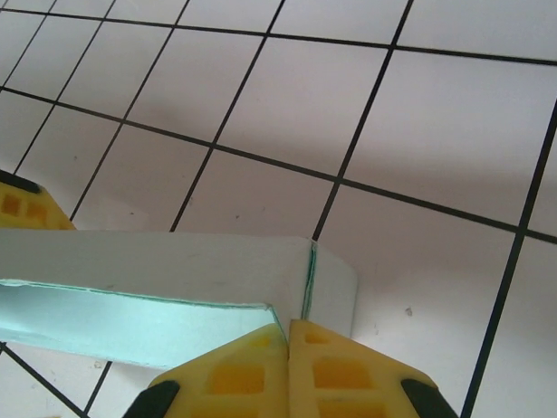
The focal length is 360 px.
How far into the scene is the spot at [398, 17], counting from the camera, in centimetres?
24.4

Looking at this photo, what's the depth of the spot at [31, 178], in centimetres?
32.6

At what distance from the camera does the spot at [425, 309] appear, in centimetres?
18.2

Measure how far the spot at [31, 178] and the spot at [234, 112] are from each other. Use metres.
0.207

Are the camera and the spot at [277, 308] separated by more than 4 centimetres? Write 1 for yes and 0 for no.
1

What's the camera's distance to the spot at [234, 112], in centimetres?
26.8

